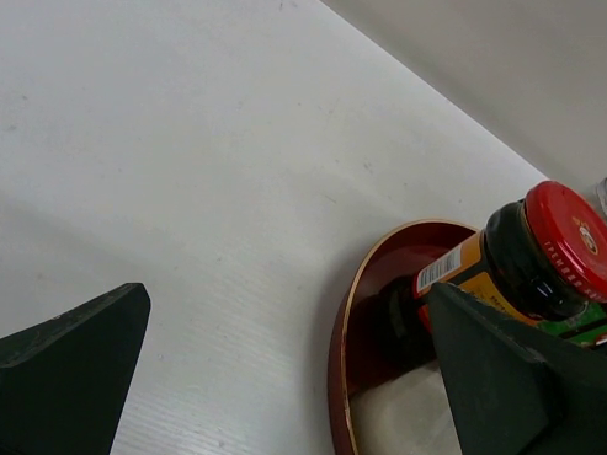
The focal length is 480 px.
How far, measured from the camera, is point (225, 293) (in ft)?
0.89

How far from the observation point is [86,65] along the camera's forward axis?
0.30m

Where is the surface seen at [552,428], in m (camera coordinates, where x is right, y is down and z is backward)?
(0.039, 0.032, -0.074)

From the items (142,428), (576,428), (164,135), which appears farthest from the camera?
(164,135)

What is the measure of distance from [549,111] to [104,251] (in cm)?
56.1

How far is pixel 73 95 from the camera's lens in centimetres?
28.4

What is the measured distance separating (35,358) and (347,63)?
452mm

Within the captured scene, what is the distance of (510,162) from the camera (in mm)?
581

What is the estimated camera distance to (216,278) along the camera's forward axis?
272 mm

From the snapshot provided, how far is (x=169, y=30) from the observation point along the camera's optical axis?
0.36m

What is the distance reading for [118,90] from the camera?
30.5 cm

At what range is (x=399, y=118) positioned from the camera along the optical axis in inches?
19.08

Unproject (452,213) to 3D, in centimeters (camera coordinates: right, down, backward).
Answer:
(13.9, -1.3, -44.8)

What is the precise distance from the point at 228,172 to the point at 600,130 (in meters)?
0.51

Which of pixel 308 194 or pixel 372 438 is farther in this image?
pixel 308 194

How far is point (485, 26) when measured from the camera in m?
0.55

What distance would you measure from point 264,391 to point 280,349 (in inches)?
1.06

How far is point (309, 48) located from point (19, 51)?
259 mm

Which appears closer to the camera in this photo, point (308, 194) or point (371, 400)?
point (371, 400)

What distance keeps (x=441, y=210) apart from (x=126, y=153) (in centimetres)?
28.0

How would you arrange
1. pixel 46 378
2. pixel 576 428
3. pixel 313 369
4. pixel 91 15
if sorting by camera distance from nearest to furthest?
pixel 576 428, pixel 46 378, pixel 313 369, pixel 91 15

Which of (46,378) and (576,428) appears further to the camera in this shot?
(46,378)

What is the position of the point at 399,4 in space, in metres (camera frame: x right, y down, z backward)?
(0.110, -0.255, -0.552)
